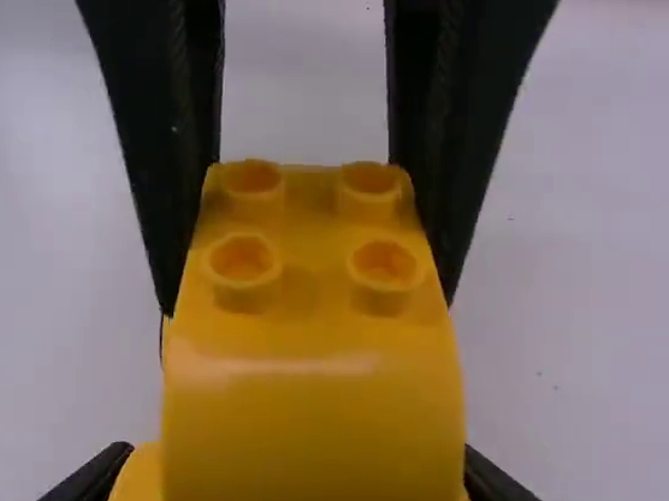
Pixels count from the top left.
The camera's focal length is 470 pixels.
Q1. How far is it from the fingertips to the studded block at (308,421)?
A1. 45 millimeters

